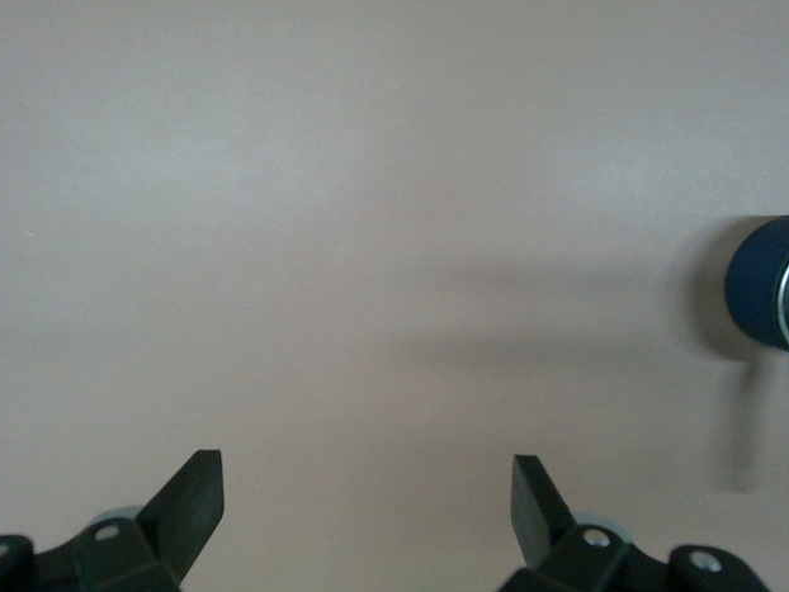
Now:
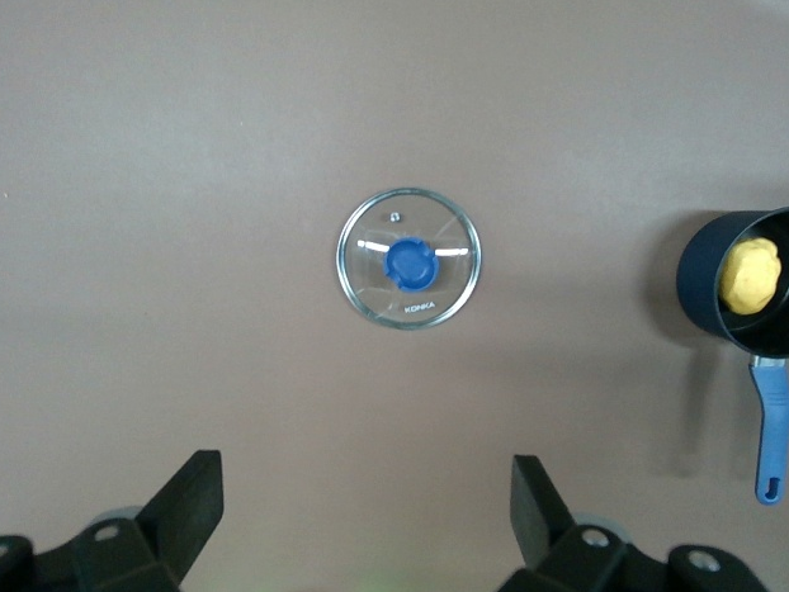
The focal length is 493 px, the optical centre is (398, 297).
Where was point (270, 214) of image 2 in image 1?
[302, 237]
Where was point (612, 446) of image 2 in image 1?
[662, 463]
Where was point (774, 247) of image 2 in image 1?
out of view
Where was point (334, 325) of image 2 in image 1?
[371, 348]
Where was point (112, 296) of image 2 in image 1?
[140, 327]
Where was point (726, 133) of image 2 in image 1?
[775, 134]
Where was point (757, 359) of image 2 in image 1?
out of view
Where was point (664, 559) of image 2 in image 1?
on the gripper
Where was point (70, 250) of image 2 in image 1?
[95, 281]
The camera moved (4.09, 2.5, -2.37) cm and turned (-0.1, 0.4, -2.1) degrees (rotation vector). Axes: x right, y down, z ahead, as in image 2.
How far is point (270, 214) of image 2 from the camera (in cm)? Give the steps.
Match in image 1: (302, 237)
Lens distortion: small
With the camera's turn undone = (302, 237) rotated by (0.1, -0.4, 2.1) degrees = (301, 232)
Disparity in x = 301 - 270 = 31 px
Pixels from centre = 301 - 398 = -97 px
Depth = (focal length * move right - pixels from centre * move ahead) / disparity = (493 * 4.09 - (-97) * (-2.37)) / 31 = (2016.37 - 229.89) / 31 = 1786.48 / 31 = 57.6 cm
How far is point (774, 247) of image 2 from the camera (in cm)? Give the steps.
Match in image 1: out of view, so can't triangulate
Estimated depth: about 57.4 cm
